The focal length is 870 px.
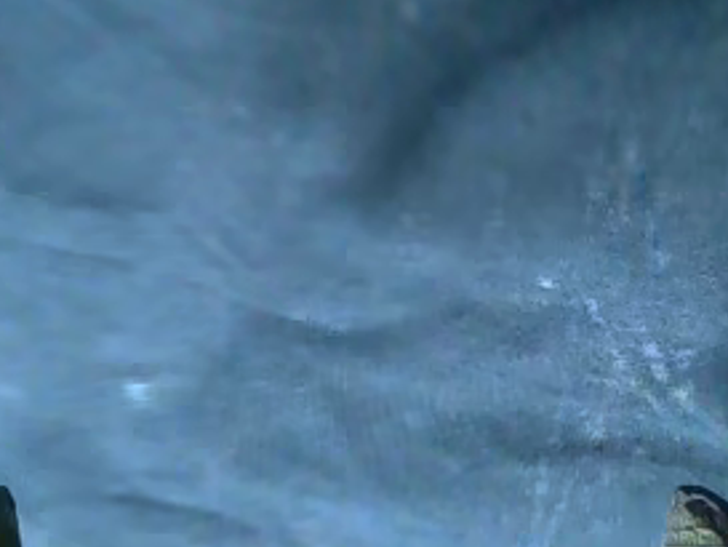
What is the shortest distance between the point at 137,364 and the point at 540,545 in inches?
3.40

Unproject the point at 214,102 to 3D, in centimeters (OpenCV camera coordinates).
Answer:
(-2.5, -2.8, 14.2)

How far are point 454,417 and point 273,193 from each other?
0.152ft

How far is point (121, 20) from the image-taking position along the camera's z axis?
14.5 centimetres

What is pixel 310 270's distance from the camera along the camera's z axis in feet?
0.473

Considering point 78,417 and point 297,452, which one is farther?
point 78,417

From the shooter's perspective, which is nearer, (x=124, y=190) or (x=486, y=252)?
(x=486, y=252)

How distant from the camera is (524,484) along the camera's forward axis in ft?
0.435

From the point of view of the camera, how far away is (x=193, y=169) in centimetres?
14.9

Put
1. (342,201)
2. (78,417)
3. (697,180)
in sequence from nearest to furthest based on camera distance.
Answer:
(697,180)
(342,201)
(78,417)

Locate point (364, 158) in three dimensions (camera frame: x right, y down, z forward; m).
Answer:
(0.000, -0.017, 0.126)

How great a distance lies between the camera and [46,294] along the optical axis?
0.592ft

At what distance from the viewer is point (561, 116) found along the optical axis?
110 millimetres

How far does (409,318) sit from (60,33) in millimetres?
82

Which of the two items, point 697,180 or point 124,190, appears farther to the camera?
point 124,190

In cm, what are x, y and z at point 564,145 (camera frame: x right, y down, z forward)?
(2.5, -1.6, 11.1)

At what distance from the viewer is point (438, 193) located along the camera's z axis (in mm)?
122

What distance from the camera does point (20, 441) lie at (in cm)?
20.3

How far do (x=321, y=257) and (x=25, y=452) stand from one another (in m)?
0.106

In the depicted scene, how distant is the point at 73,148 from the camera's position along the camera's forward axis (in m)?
0.162

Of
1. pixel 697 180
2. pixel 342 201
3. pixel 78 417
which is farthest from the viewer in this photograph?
pixel 78 417

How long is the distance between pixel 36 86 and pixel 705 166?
12.0cm

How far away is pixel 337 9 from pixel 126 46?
44 millimetres
